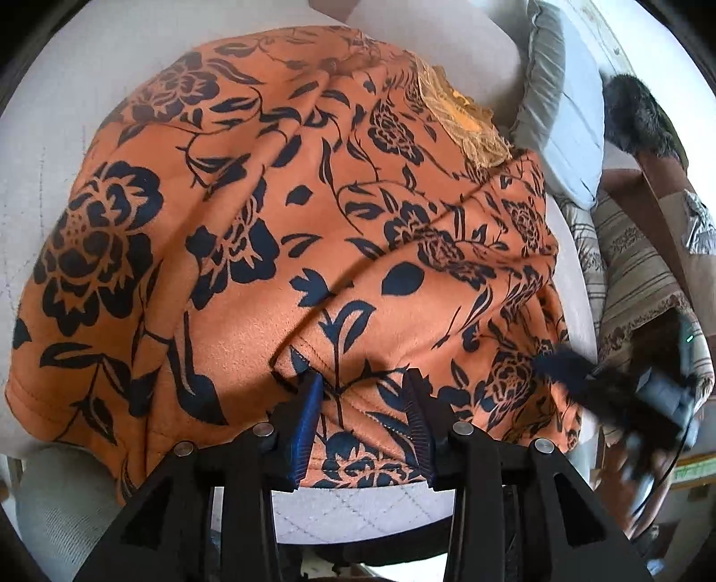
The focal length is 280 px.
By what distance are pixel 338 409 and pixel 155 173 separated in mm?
138

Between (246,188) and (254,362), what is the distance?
7.6cm

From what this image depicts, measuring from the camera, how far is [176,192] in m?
0.10

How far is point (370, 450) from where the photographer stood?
11.9cm

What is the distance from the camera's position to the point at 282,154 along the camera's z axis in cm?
12.7

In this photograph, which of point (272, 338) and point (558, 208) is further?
point (558, 208)

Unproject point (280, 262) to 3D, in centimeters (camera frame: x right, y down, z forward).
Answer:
(-3.6, -1.9, 11.8)

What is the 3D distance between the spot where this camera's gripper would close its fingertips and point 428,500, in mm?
96

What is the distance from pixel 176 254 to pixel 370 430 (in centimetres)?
11.2

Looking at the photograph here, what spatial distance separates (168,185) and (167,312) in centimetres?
5.8

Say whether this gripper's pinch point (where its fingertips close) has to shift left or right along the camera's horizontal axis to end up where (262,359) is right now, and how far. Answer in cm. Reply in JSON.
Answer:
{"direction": "left", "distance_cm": 4.0}

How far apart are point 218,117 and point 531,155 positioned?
1.446 ft

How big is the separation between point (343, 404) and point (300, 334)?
36 millimetres

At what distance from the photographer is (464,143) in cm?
27.4

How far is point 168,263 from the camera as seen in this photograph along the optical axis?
8.8 cm

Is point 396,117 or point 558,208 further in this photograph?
point 558,208

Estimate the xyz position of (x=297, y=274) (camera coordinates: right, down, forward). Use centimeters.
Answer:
(-2.8, -1.3, 11.8)

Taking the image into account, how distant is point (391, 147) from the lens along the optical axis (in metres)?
0.19

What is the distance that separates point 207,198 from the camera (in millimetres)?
101

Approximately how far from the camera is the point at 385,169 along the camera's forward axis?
179mm

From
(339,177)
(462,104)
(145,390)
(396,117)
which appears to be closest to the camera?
(145,390)

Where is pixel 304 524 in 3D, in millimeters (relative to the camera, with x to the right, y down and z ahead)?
(-28, 106, 100)

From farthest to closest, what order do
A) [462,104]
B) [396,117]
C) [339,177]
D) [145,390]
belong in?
[462,104]
[396,117]
[339,177]
[145,390]

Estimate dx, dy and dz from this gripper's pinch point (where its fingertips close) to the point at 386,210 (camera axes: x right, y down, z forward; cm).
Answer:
(1.6, -9.3, 3.4)

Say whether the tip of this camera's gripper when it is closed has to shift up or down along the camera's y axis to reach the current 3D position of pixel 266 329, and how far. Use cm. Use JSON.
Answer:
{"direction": "up", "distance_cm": 2.5}

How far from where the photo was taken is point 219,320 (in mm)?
101
